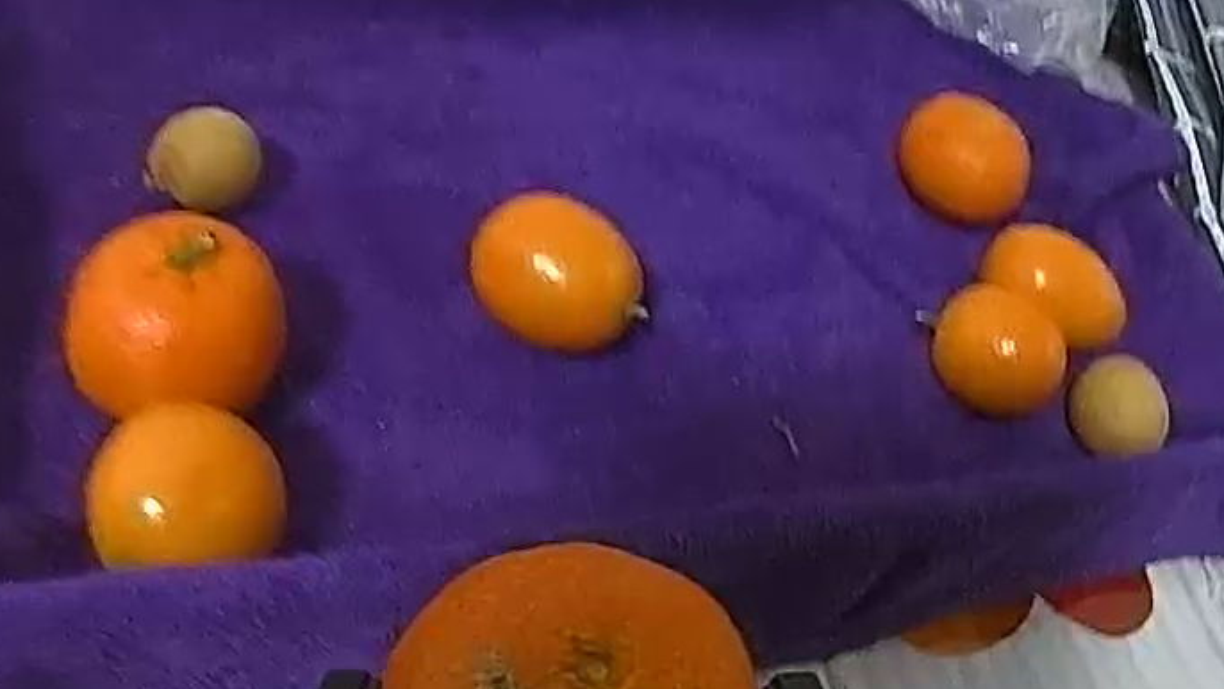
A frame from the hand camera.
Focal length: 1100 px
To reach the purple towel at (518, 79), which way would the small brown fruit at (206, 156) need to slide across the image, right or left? right
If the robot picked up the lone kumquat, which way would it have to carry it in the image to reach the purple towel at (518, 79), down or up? up
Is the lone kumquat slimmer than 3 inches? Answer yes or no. yes
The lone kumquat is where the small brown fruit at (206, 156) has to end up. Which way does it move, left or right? right
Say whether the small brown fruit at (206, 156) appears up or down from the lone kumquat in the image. up
